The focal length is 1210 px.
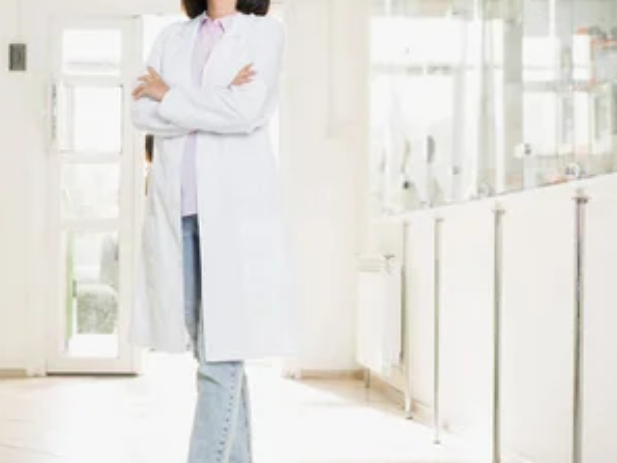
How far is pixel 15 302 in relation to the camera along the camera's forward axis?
22.9ft

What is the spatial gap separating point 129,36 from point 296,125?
1124mm

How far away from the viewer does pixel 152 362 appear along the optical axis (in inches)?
318

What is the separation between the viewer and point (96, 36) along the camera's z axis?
23.4 ft

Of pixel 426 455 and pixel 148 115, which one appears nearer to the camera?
pixel 148 115

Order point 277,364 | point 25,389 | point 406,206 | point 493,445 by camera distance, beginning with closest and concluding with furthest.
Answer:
1. point 493,445
2. point 406,206
3. point 25,389
4. point 277,364

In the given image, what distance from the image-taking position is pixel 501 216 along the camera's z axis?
383 cm

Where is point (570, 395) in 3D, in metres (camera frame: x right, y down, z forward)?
(0.73, 0.46, 3.47)

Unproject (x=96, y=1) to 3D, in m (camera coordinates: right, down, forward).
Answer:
(-1.25, -1.37, 7.08)

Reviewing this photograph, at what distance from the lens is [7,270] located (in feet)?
22.9

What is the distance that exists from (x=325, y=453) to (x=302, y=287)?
115 inches

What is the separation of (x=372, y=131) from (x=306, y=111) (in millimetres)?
913

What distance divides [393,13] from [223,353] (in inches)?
131

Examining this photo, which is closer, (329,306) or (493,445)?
(493,445)

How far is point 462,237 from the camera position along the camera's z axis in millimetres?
4605

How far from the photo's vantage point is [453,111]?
4.56 meters

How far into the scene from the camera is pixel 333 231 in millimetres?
7167

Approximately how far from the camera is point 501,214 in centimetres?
379

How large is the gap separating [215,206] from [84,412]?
2700 millimetres

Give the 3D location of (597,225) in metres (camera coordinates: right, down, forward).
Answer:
(0.76, -0.02, 3.28)

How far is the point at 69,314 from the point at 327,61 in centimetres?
214

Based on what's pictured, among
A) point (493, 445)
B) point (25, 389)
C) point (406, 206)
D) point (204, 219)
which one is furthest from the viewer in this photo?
point (25, 389)

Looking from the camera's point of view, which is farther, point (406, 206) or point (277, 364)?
point (277, 364)
